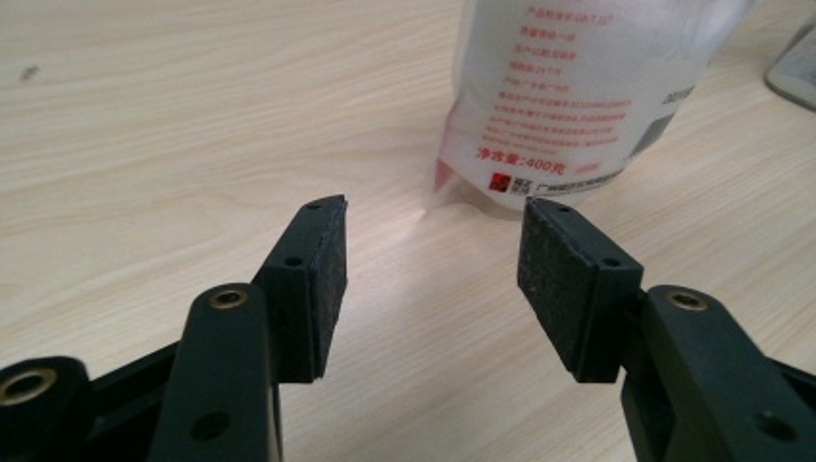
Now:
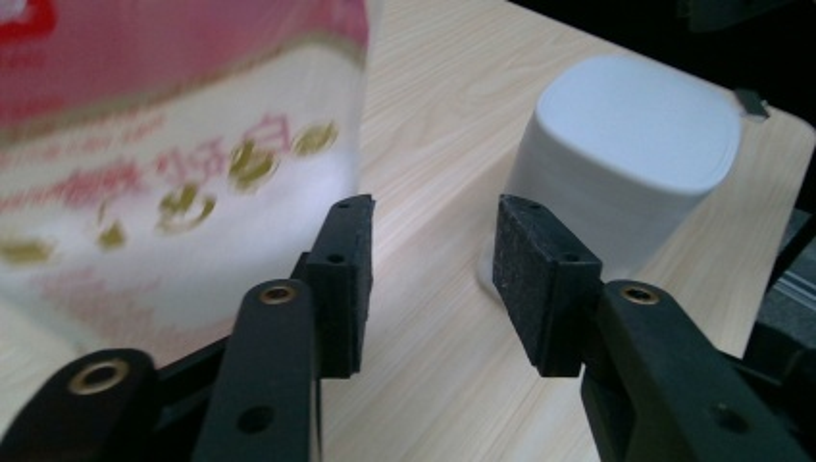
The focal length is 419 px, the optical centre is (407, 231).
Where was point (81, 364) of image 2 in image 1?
on the gripper
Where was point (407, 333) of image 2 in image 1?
[670, 218]
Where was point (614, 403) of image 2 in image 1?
on the gripper
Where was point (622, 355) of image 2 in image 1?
on the gripper
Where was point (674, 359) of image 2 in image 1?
on the gripper
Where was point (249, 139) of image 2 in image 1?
out of view
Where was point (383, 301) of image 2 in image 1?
[644, 185]
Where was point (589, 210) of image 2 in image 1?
out of view
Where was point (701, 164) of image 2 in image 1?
out of view
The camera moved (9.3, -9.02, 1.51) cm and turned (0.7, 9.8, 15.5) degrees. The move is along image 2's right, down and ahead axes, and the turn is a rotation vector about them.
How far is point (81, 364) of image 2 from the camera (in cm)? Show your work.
In image 1: it moves with the camera, so can't triangulate
Depth ≈ 5.9 cm
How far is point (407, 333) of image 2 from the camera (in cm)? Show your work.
In image 1: (670, 218)
Lens distortion: small
Corrected for the turn = (670, 218) rotated by (-0.7, -9.8, -15.5) degrees = (569, 169)
Shift in y = 169 - 333 = -164 px
Pixels from centre = 169 - 231 = -62 px
Depth = (focal length · move down - pixels from centre · move ahead) / shift = (419 · (-9.02) - (-62) · 1.51) / (-164) = (-3779.38 - (-93.62)) / (-164) = -3685.76 / (-164) = 22.5 cm
